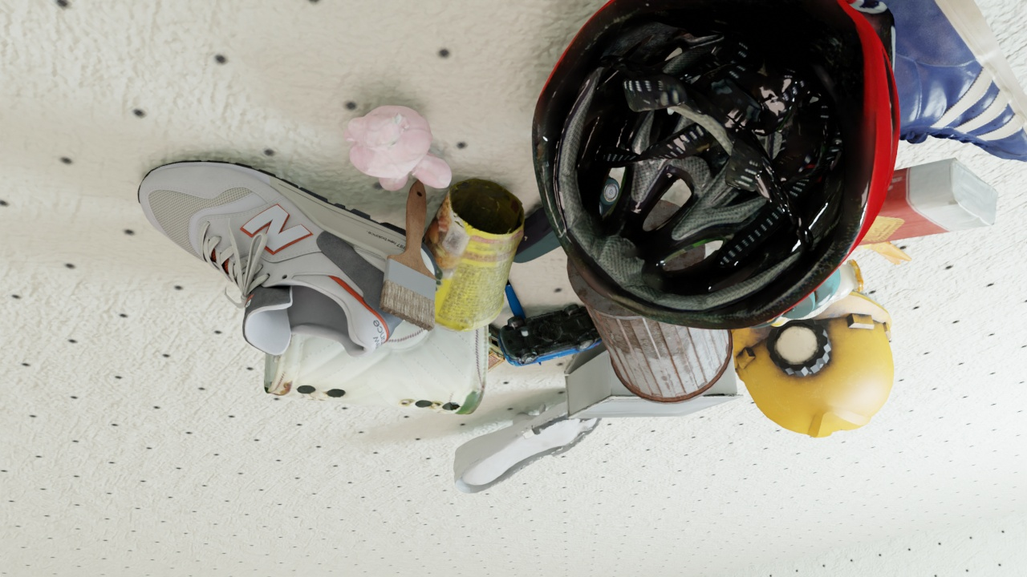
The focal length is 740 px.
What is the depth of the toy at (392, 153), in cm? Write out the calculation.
Edge pixels: (351, 162), (447, 163)
Real size across the line of sight ≈ 7.2 cm
Size in the image = √((447 − 351)² + (163 − 162)²) = 96 px
Depth = focal length × real size ÷ size in the image = 740 × 7.2 ÷ 96 = 55.5 cm
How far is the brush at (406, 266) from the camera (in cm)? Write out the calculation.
Edge pixels: (415, 181), (412, 324)
Real size across the line of sight ≈ 11.2 cm
Size in the image = √((415 − 412)² + (324 − 181)²) = 143 px
Depth = focal length × real size ÷ size in the image = 740 × 11.2 ÷ 143 = 58.0 cm
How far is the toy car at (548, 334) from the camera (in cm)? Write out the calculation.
Edge pixels: (497, 345), (594, 325)
Real size across the line of sight ≈ 11.0 cm
Size in the image = √((594 − 497)² + (345 − 325)²) = 99 px
Depth = focal length × real size ÷ size in the image = 740 × 11.0 ÷ 99 = 82.2 cm
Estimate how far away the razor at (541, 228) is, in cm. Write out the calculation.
Edge pixels: (519, 244), (619, 194)
Real size across the line of sight ≈ 10.0 cm
Size in the image = √((619 − 519)² + (244 − 194)²) = 112 px
Depth = focal length × real size ÷ size in the image = 740 × 10.0 ÷ 112 = 66.1 cm
